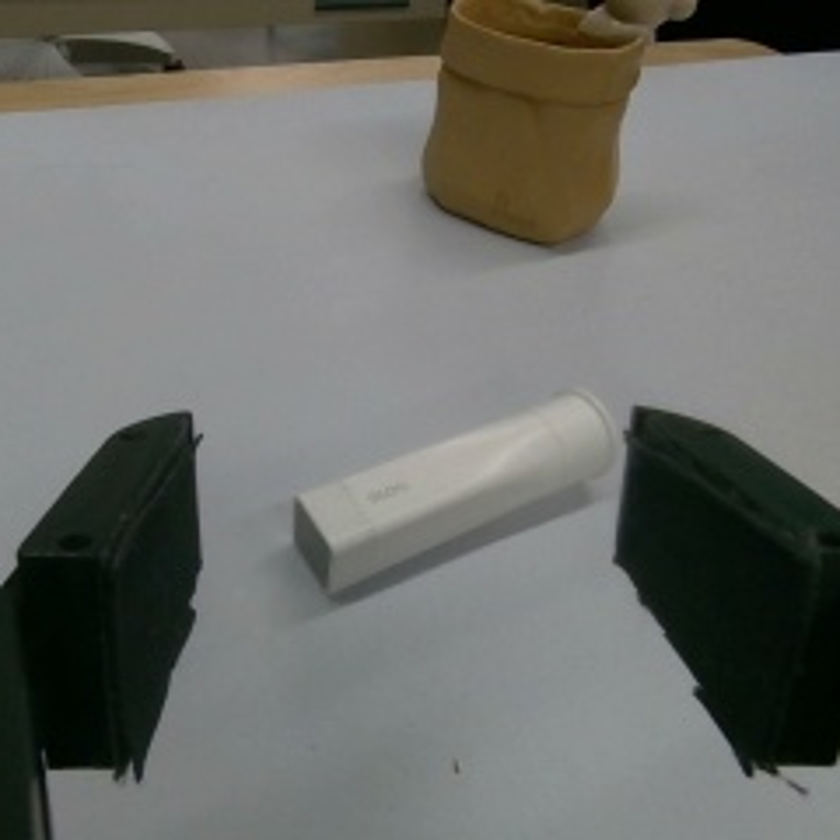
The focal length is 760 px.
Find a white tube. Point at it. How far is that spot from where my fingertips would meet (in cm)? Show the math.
Where the fingertips would meet: at (394, 470), depth ~ 11.4 cm
White tube: at (418, 498), depth ~ 18.6 cm
Forward = object depth - fingertip depth = 18.6 - 11.4 = 7.2 cm
Right of the fingertips ~ 1.2 cm
Down from the fingertips ~ 1.2 cm
Distance = sqrt(forward**2 + right**2 + down**2) = sqrt(7.2**2 + 1.2**2 + 1.2**2) = 7.4 cm
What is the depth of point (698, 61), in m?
0.588
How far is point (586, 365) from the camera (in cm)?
26.5
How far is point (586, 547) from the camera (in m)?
0.206
